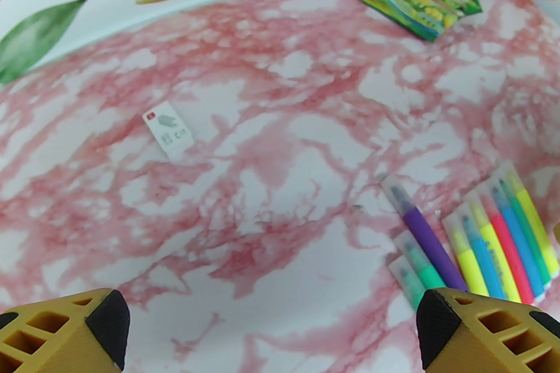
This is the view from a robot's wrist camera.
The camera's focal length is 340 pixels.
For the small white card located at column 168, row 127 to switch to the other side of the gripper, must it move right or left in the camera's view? Right
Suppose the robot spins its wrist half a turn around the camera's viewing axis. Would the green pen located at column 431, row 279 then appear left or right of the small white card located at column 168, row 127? Left
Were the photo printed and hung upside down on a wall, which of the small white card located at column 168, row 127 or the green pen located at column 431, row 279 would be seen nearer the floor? The small white card
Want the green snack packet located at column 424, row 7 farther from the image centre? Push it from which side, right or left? Left
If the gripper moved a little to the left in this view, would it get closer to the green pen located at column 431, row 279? No
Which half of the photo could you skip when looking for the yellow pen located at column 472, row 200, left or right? Left
